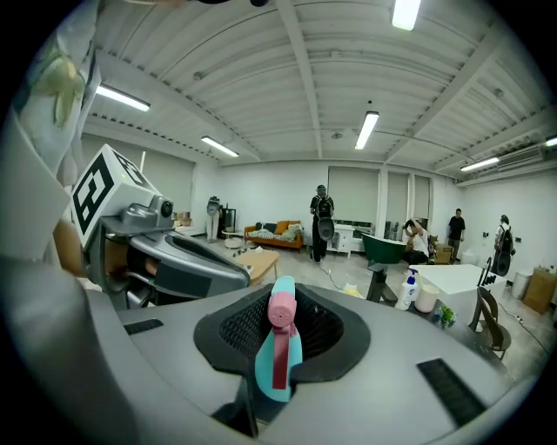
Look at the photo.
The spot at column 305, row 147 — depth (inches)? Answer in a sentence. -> Relative to the camera, the spot at column 305, row 147 sits at a depth of 126.7 inches.
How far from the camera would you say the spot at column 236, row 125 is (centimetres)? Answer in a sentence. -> The camera sees the spot at column 236, row 125 at a depth of 236.7 centimetres.
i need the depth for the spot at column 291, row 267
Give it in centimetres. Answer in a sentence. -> The depth of the spot at column 291, row 267 is 253.6 centimetres.
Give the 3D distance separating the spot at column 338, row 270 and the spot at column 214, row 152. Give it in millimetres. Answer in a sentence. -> A straight line from the spot at column 338, row 270 to the spot at column 214, row 152 would be 4802 millimetres long.
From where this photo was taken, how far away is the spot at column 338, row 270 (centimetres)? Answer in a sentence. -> Along the camera's viewing axis, the spot at column 338, row 270 is 240.3 centimetres out.
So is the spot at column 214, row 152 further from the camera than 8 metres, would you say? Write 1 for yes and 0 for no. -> 0
